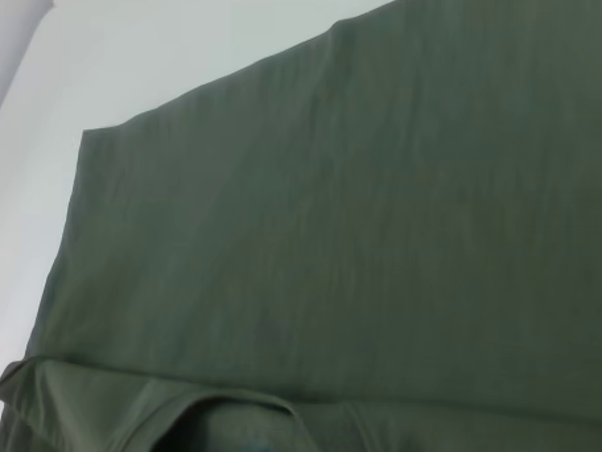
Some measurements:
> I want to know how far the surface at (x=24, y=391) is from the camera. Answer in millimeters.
Roughly 527 millimeters from the viewpoint.
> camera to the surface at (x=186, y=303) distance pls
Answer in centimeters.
That's 47.8 centimeters.
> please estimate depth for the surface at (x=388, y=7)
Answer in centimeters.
Depth: 45.5 centimeters.
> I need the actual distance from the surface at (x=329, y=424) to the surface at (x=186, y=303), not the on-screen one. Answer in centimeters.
Looks like 14.5 centimeters.
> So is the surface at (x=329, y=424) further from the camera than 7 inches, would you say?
Yes.
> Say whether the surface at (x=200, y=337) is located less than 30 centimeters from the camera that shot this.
No.
